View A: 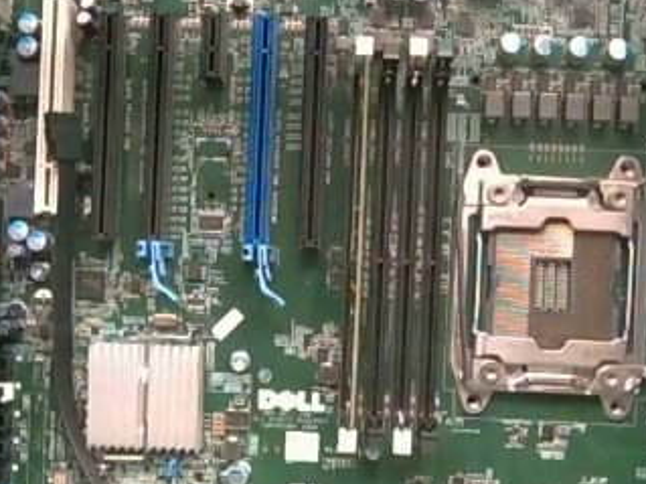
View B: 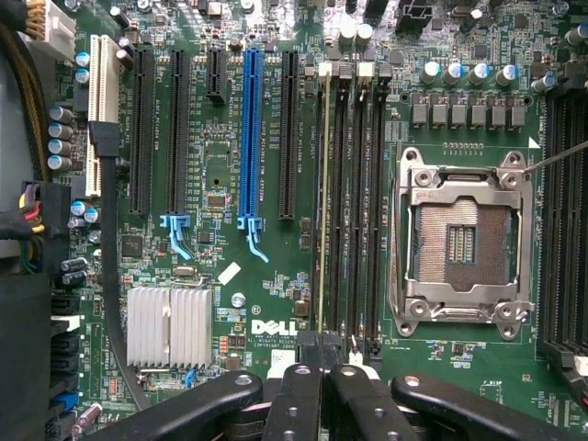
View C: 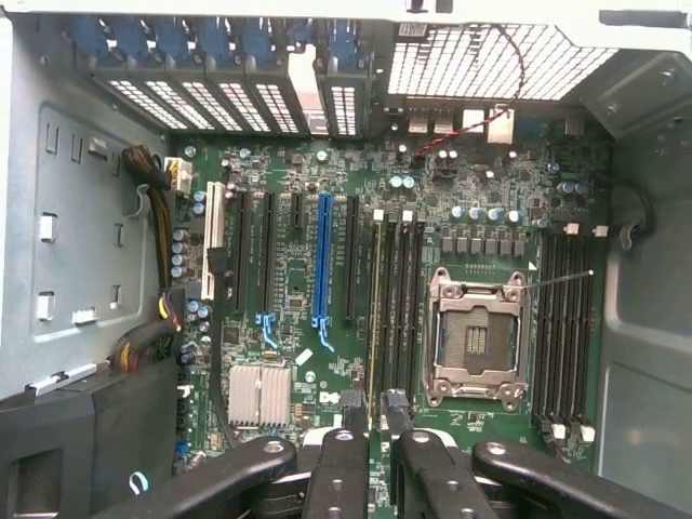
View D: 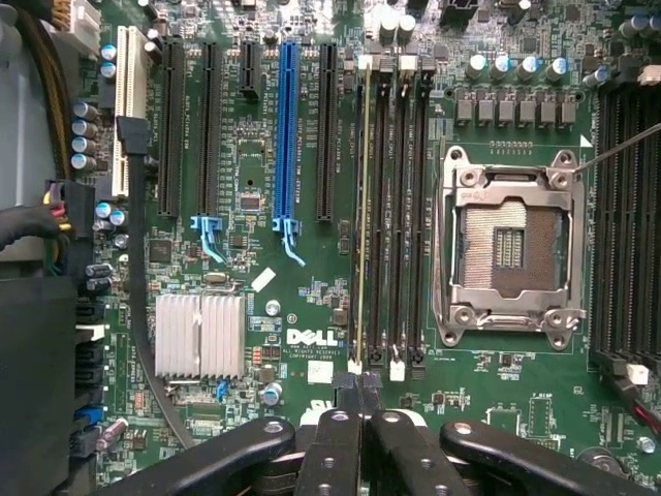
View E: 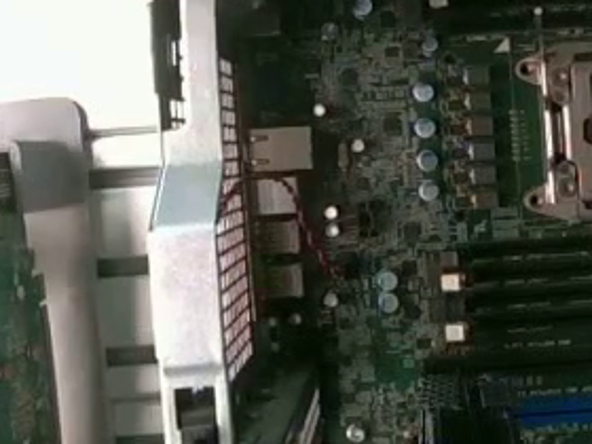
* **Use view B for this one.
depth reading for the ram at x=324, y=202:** 19 centimetres
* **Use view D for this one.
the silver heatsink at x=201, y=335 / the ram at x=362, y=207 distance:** 10 centimetres
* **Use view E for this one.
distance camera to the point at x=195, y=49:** 22 centimetres
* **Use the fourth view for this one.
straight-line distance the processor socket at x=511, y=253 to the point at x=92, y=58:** 24 centimetres
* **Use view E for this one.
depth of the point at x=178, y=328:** 21 centimetres
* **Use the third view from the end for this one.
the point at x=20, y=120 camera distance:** 18 centimetres
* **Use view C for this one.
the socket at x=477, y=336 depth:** 31 centimetres
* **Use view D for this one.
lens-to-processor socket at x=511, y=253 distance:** 21 centimetres
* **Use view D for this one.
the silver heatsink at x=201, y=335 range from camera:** 20 centimetres
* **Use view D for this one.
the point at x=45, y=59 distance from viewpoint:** 19 centimetres
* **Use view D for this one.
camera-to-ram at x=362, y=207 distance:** 20 centimetres
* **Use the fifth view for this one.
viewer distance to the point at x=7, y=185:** 34 centimetres
